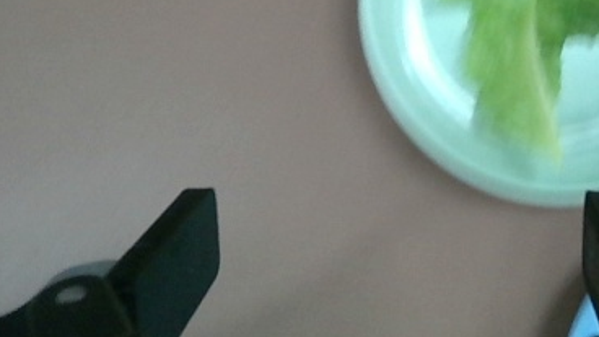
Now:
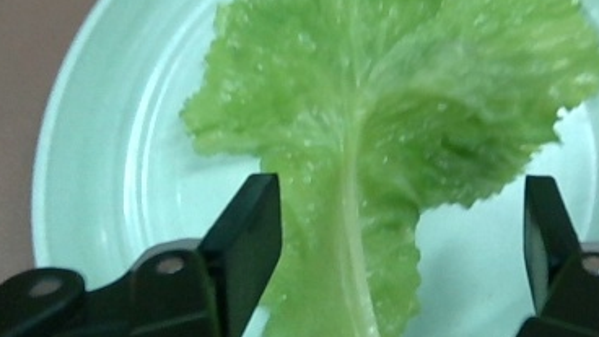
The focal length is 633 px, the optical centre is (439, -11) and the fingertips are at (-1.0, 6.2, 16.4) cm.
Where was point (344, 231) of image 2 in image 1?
[527, 53]
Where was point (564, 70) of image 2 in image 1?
out of view
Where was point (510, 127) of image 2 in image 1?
out of view
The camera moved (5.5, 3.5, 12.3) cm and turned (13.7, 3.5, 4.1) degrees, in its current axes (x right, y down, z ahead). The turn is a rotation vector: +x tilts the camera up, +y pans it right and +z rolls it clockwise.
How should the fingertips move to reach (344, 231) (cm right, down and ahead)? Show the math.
In image 1: (527, 53)
Lens distortion: small
Without the rotation = (527, 53) rotated by (-13.7, -3.5, -4.1) degrees = (502, 206)
Parallax in x = 502 - 344 = 158 px
Pixels from centre = 502 - 439 = 63 px
Depth = (focal length * move right - pixels from centre * move ahead) / parallax = (633 * 5.5 - 63 * 12.3) / 158 = (3481.5 - 774.9) / 158 = 2706.6 / 158 = 17.1 cm
Right of the camera = (x - centre x) * depth / focal length = (344 - 439) * 17.1 / 633 = -2.6 cm
Down from the camera = (y - centre y) * depth / focal length = (231 - (-11)) * 17.1 / 633 = 6.5 cm
Offset = (right, down, depth) - fingertips = (-2.6, 6.5, 17.1) - (-1.0, 6.2, 16.4) = (-1.6, 0.3, 0.7) cm
Between the fingers? maybe
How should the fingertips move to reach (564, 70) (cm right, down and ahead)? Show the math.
In image 1: out of view, so can't triangulate
Depth by eye: about 19.7 cm
Right of the camera = (x - centre x) * depth / focal length = (564 - 439) * 19.7 / 633 = 3.9 cm
Down from the camera = (y - centre y) * depth / focal length = (70 - (-11)) * 19.7 / 633 = 2.5 cm
Offset = (right, down, depth) - fingertips = (3.9, 2.5, 19.7) - (-1.0, 6.2, 16.4) = (4.9, -3.7, 3.3) cm
Between the fingers? no
